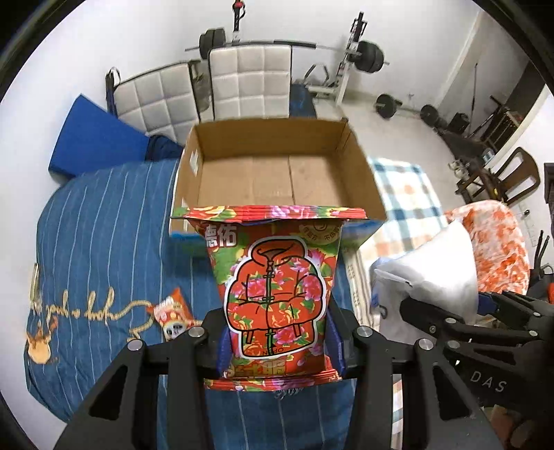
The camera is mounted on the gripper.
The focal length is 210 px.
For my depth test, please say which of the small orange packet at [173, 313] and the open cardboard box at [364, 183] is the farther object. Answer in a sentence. When the small orange packet at [173, 313] and the open cardboard box at [364, 183] are compared by camera distance, the farther is the open cardboard box.
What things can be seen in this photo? Packets, open cardboard box, blue bedspread, chair, barbell, padded panels, gripper
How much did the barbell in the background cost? The photo doesn't show the barbell's price, so I can't tell.
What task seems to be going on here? Moving a packet, perhaps to or from a box
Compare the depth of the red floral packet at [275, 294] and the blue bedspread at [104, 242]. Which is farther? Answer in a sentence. For the red floral packet at [275, 294] versus the blue bedspread at [104, 242], the deeper object is the blue bedspread.
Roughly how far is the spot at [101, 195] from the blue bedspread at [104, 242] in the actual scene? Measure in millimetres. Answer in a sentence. In the real scene, the spot at [101, 195] and the blue bedspread at [104, 242] are separated by 137 mm, point to point.
